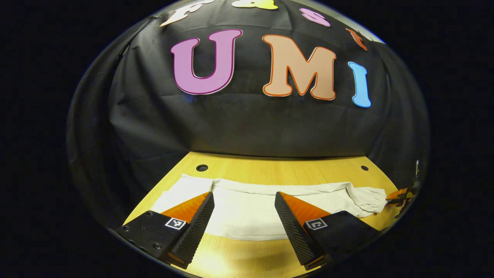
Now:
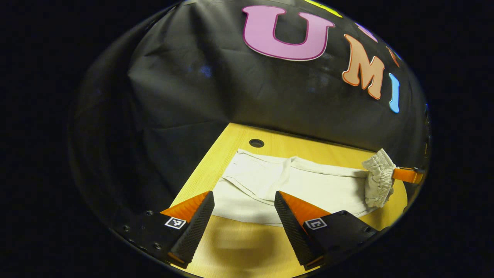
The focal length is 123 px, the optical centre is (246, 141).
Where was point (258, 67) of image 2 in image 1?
[190, 106]
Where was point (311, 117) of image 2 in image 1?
[248, 138]
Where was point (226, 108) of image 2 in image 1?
[182, 141]
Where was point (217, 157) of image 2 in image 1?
[169, 180]
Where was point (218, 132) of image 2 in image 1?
[181, 160]
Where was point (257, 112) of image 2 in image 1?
[202, 141]
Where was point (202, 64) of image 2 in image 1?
[154, 110]
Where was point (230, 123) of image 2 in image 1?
[189, 152]
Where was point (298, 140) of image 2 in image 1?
[242, 161]
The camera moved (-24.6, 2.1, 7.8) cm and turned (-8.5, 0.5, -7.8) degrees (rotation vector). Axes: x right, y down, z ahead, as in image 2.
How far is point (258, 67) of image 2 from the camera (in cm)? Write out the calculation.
Match in image 1: (190, 106)
Lens distortion: too large to triangulate
Depth ≈ 34.3 cm
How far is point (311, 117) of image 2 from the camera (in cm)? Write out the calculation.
Match in image 1: (248, 138)
Lens distortion: too large to triangulate
Depth ≈ 43.1 cm
